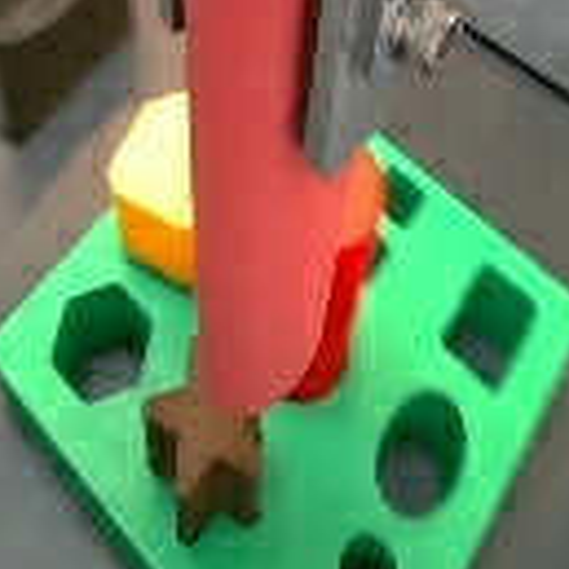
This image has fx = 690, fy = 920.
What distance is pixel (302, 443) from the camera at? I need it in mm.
345
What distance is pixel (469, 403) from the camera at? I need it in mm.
362
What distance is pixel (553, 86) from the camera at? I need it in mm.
527
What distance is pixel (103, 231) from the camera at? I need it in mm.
381
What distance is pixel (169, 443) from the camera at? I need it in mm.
303
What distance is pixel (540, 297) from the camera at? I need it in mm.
392
